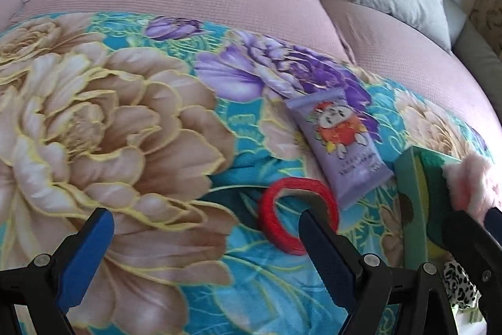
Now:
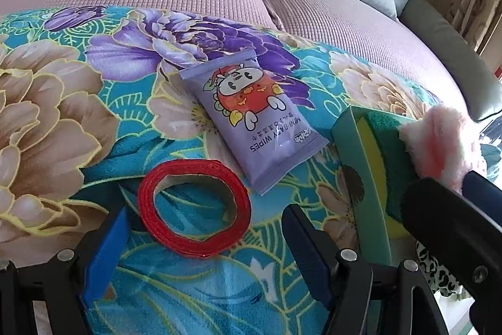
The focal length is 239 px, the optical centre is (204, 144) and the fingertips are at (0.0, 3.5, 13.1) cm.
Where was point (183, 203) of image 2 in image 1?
[288, 211]
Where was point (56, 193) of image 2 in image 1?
[182, 194]
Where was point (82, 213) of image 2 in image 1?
[209, 213]
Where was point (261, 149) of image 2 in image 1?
[347, 174]
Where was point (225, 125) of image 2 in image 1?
[322, 152]
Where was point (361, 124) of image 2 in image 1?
[416, 161]
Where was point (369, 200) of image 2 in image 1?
[416, 223]
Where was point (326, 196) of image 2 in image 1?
[385, 216]
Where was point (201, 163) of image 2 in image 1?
[308, 181]
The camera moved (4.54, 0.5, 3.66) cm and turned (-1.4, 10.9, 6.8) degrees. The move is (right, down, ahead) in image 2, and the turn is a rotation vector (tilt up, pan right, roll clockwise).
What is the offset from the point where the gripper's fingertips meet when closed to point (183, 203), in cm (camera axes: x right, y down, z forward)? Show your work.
Match in image 1: (288, 211)
Lens distortion: too large to triangulate
Estimated depth ≈ 12.8 cm
Right of the camera = (x − centre x) × depth / focal length = (183 − 204) × 12.8 / 239 = -1.1 cm
Down from the camera = (y − centre y) × depth / focal length = (203 − 144) × 12.8 / 239 = 3.2 cm
Offset = (right, down, depth) − fingertips = (-1.1, 3.2, 12.8) − (0.0, 3.5, 13.1) = (-1.1, -0.3, -0.3) cm
Between the fingers? yes
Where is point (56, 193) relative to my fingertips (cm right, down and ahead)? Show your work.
Match in image 1: (182, 194)
Lens distortion: too large to triangulate
Estimated depth ≈ 11.5 cm
Right of the camera ≈ -8.5 cm
Down from the camera ≈ 2.8 cm
Offset = (right, down, depth) − fingertips = (-8.5, 2.8, 11.5) − (0.0, 3.5, 13.1) = (-8.5, -0.7, -1.6) cm
Between the fingers? no
